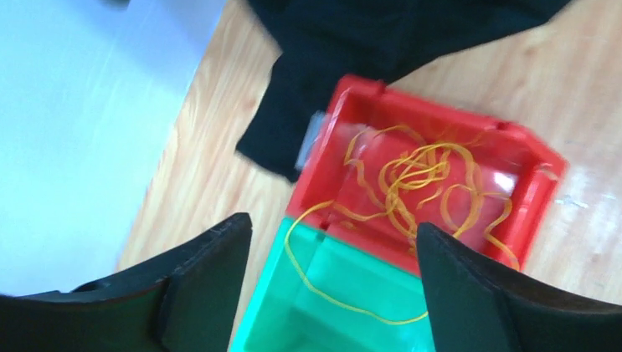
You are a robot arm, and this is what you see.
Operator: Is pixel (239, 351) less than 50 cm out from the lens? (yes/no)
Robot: Yes.
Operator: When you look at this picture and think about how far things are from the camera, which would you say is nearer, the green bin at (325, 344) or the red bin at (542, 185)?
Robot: red bin
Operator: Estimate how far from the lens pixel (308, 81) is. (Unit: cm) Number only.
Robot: 29.5
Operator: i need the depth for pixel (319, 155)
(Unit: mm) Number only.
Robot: 282
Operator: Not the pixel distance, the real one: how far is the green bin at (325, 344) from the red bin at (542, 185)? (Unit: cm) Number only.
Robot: 23.5
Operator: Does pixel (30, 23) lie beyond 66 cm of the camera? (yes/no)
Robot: No.
